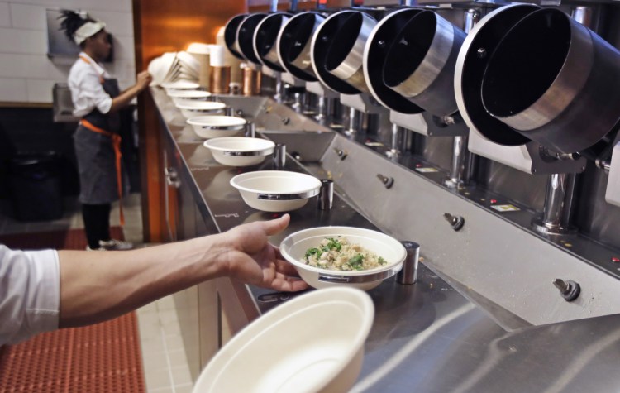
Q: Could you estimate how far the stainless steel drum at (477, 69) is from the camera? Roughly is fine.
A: 2.5 m
